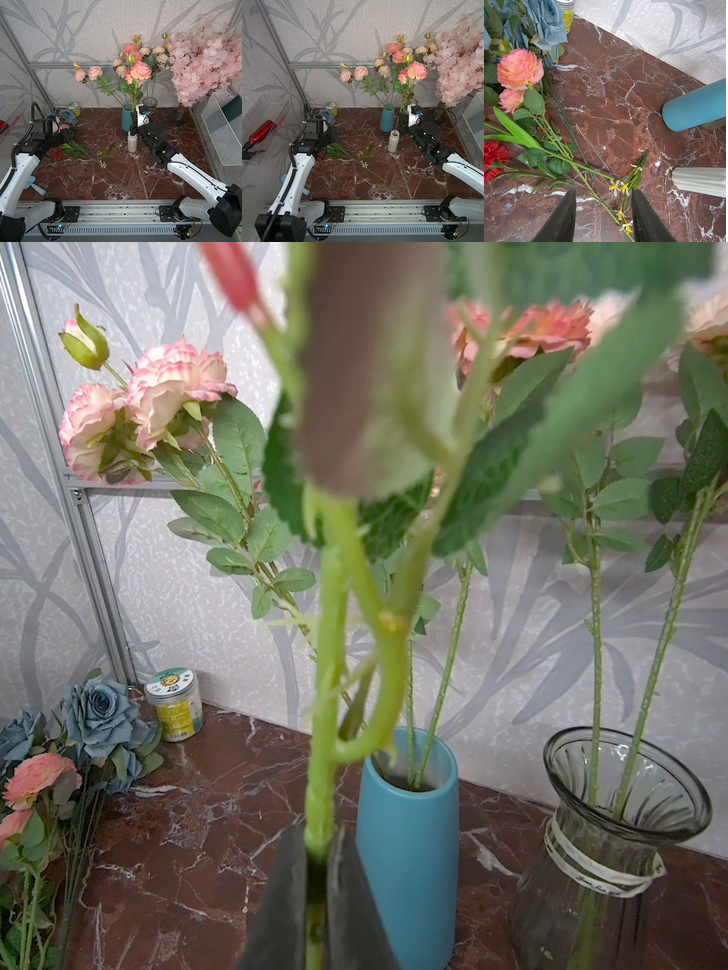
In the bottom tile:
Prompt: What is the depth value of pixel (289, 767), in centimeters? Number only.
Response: 61

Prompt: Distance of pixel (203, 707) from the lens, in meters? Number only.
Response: 0.72

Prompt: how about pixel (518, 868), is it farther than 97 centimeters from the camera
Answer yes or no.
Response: no

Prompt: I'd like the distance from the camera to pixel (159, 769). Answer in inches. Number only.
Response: 23

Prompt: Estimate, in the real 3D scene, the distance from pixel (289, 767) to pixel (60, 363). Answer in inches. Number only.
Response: 27

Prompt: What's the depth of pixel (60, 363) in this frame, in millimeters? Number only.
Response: 586

